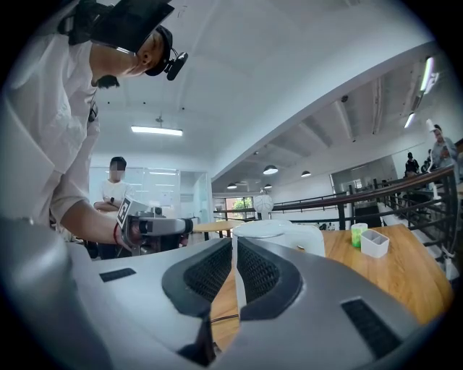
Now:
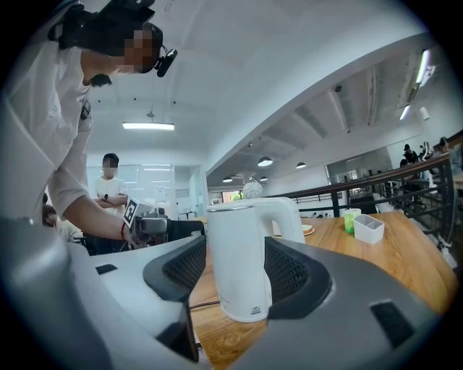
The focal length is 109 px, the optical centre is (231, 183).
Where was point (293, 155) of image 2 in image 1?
[298, 164]
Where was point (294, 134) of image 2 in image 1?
[299, 143]
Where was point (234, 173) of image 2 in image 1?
[238, 179]
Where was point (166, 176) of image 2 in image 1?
[172, 181]
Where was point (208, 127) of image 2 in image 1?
[215, 134]
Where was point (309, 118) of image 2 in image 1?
[315, 127]
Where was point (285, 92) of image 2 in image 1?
[294, 102]
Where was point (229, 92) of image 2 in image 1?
[237, 100]
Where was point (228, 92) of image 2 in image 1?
[236, 100]
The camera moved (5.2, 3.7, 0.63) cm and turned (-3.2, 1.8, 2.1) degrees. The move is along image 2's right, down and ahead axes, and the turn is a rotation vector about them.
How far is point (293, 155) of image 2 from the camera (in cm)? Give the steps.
Same point in image 1: (298, 164)
Lens distortion: too large to triangulate
Estimated depth ≈ 627.0 cm
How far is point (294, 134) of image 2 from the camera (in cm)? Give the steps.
Same point in image 1: (299, 143)
Lens distortion: too large to triangulate
Estimated depth ≈ 442.4 cm
